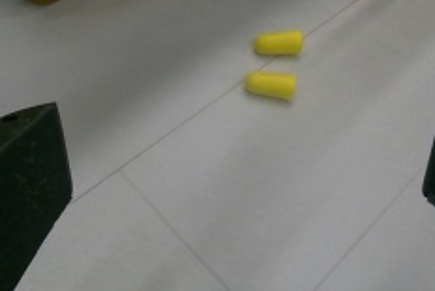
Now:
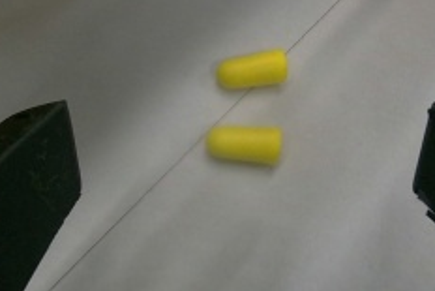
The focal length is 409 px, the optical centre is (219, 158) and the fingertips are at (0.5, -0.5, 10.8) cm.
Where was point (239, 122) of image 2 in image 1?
[268, 71]
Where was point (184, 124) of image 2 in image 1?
[229, 72]
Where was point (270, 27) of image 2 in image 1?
[293, 21]
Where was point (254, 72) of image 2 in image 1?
[280, 42]
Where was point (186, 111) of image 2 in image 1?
[231, 65]
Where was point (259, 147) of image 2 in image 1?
[281, 85]
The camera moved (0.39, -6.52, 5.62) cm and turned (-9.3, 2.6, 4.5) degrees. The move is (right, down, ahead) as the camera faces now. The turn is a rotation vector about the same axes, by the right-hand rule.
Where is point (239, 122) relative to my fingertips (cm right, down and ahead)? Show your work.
Match in image 1: (268, 71)
Lens distortion: small
With the camera's turn undone = (268, 71) rotated by (9.3, -2.6, -4.5) degrees = (241, -4)
Shift in y = -4 - 122 = -126 px
Pixels from centre = -4 - 158 = -162 px
Depth = (focal length * move down - pixels from centre * move ahead) / shift = (409 * (-6.52) - (-162) * 5.62) / (-126) = (-2666.68 - (-910.44)) / (-126) = -1756.24 / (-126) = 13.9 cm
Right of the camera = (x - centre x) * depth / focal length = (239 - 219) * 13.9 / 409 = 0.7 cm
Down from the camera = (y - centre y) * depth / focal length = (122 - 158) * 13.9 / 409 = -1.2 cm
Offset = (right, down, depth) - fingertips = (0.7, -1.2, 13.9) - (0.5, -0.5, 10.8) = (0.2, -0.7, 3.1) cm
Between the fingers? no
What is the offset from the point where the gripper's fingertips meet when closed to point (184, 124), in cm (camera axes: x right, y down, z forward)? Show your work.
Match in image 1: (229, 72)
Lens distortion: small
With the camera's turn undone = (229, 72) rotated by (9.3, -2.6, -4.5) degrees = (201, 0)
Shift in y = 0 - 124 = -124 px
Pixels from centre = 0 - 158 = -158 px
Depth = (focal length * move down - pixels from centre * move ahead) / shift = (409 * (-6.52) - (-158) * 5.62) / (-124) = (-2666.68 - (-887.96)) / (-124) = -1778.72 / (-124) = 14.3 cm
Right of the camera = (x - centre x) * depth / focal length = (184 - 219) * 14.3 / 409 = -1.2 cm
Down from the camera = (y - centre y) * depth / focal length = (124 - 158) * 14.3 / 409 = -1.2 cm
Offset = (right, down, depth) - fingertips = (-1.2, -1.2, 14.3) - (0.5, -0.5, 10.8) = (-1.7, -0.7, 3.5) cm
Between the fingers? no
